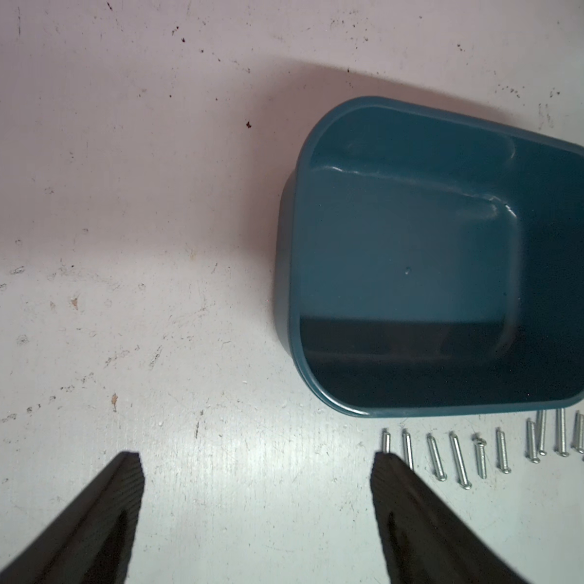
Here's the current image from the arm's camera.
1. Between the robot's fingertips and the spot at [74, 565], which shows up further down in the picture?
the spot at [74, 565]
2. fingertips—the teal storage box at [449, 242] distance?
24.9 cm
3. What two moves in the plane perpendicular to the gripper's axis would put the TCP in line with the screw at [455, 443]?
16.9 cm right / 14.4 cm down
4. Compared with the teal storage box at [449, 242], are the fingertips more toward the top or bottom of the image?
bottom
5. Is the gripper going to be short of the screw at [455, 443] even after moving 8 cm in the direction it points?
yes
